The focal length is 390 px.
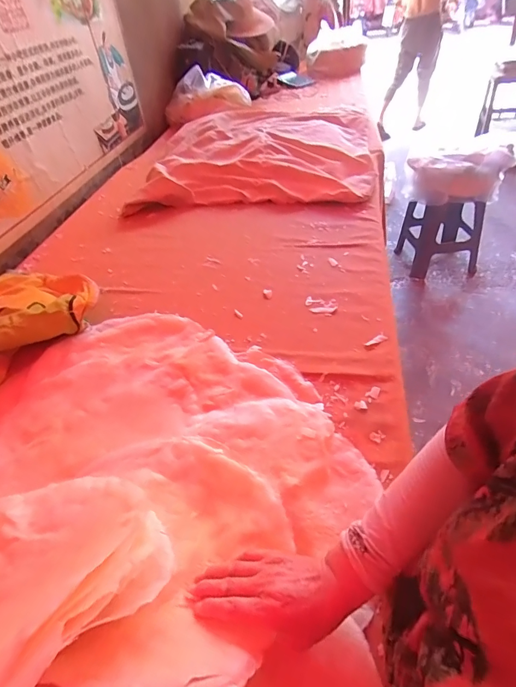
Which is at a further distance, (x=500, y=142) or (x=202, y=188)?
(x=500, y=142)

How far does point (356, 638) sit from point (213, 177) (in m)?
1.25

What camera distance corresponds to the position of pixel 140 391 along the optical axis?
70.4 centimetres

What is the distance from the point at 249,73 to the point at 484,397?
8.655 ft

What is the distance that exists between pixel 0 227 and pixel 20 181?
174mm

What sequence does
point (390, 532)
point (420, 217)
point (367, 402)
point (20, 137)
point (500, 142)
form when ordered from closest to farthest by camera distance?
point (390, 532), point (367, 402), point (20, 137), point (500, 142), point (420, 217)

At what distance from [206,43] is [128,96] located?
0.89m

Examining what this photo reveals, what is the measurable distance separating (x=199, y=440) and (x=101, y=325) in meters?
0.40

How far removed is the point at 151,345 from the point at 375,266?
536 millimetres

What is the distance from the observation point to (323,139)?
4.706 feet

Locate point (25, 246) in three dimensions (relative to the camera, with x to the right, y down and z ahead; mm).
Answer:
(-682, -287, 1156)

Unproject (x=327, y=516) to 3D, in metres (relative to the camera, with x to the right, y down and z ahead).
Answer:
(0.091, 0.228, 0.518)

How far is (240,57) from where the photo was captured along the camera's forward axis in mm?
2266

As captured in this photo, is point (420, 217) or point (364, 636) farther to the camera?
point (420, 217)

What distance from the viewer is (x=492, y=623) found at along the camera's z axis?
0.22 m

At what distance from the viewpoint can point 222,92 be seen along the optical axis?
6.343ft

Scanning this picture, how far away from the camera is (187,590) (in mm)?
431

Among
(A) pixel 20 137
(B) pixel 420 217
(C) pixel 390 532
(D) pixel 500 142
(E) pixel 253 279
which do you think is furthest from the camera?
(B) pixel 420 217

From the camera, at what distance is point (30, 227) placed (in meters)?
1.18

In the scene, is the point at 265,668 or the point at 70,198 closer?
the point at 265,668

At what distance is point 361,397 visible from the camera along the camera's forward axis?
658 mm

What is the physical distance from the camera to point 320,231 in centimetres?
105.0

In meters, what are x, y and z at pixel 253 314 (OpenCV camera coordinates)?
(-0.010, -0.062, 0.841)
